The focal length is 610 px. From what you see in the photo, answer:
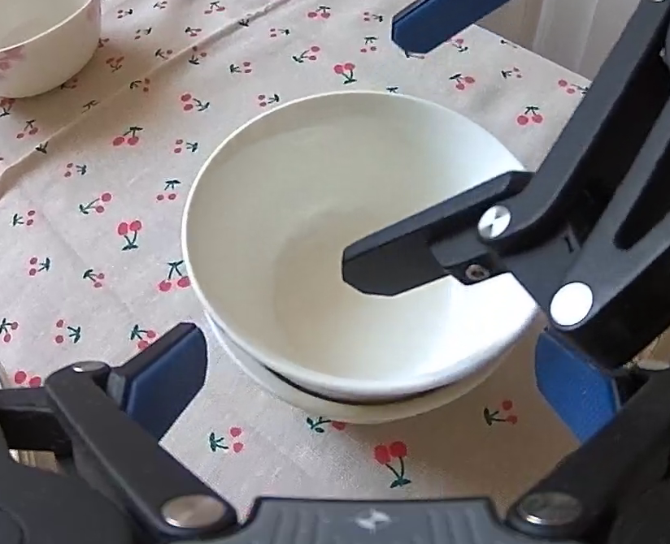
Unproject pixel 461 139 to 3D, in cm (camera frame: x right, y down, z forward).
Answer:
(4.1, -4.3, 19.3)

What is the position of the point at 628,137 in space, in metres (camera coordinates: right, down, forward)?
(0.056, -0.025, 0.104)

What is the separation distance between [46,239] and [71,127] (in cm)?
7.6

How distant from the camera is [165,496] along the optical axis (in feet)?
0.22

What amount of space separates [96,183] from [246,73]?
11.0cm

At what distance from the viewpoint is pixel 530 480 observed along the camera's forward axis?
0.21 metres

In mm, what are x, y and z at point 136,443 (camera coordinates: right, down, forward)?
(-28, 24, 79)

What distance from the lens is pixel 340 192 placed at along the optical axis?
0.21 m

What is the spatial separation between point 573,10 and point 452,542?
0.77 meters

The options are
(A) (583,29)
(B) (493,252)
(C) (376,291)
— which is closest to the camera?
(B) (493,252)

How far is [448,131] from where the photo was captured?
0.636 feet

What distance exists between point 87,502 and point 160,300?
7.80 inches

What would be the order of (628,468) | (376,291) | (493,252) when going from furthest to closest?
(376,291)
(493,252)
(628,468)

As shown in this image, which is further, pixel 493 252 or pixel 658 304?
pixel 493 252

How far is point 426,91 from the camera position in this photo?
323 mm

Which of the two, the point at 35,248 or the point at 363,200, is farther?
the point at 35,248

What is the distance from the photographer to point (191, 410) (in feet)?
0.74

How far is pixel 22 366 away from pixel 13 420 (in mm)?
167

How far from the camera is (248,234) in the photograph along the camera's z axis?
0.627 ft

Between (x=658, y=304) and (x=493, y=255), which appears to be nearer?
(x=658, y=304)

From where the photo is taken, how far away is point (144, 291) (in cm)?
25.6

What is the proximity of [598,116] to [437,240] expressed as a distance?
1.76 inches

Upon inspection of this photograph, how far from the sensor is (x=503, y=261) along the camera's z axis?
11.3 cm
